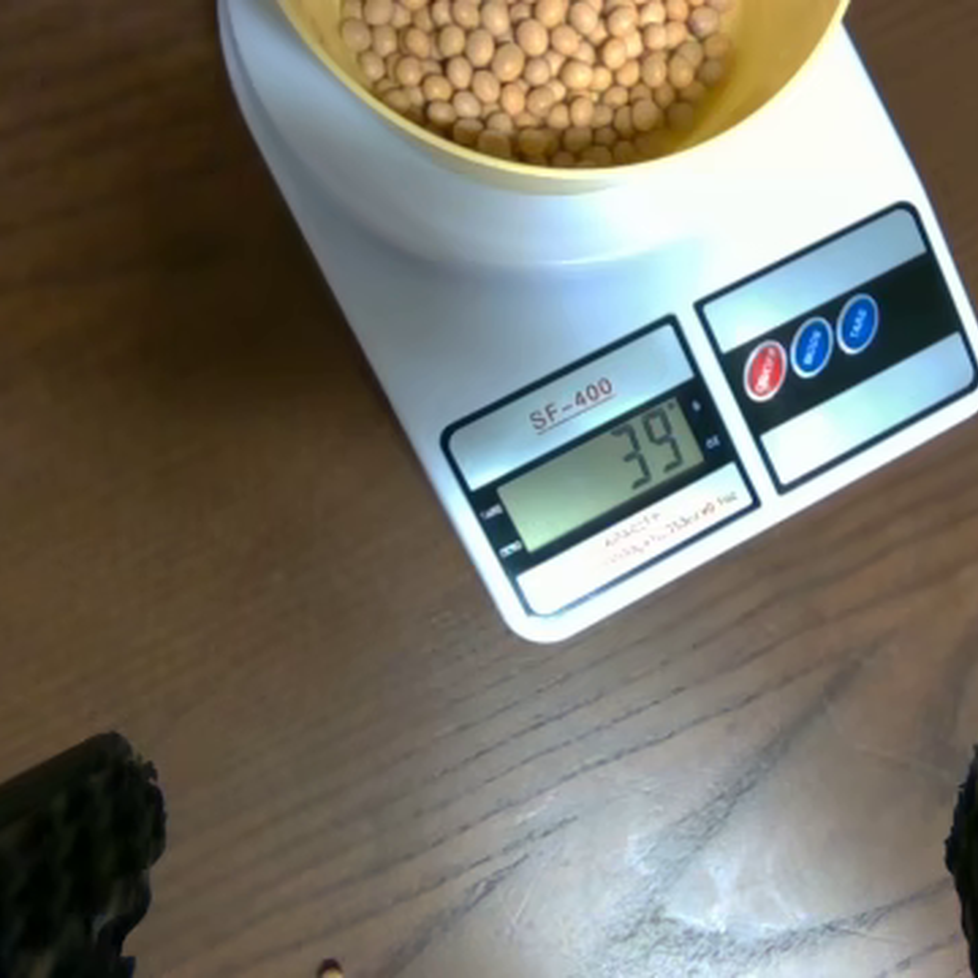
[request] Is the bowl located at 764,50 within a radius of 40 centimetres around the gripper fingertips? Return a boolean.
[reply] True
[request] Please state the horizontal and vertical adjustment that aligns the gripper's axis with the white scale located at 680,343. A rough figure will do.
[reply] Correction is 3 centimetres right and 1 centimetre up.
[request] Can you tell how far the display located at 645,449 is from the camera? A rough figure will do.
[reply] About 23 centimetres from the camera.
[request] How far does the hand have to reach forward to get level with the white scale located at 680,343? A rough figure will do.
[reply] 15 centimetres.
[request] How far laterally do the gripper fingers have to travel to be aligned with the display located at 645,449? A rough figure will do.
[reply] Maybe 2 centimetres right.
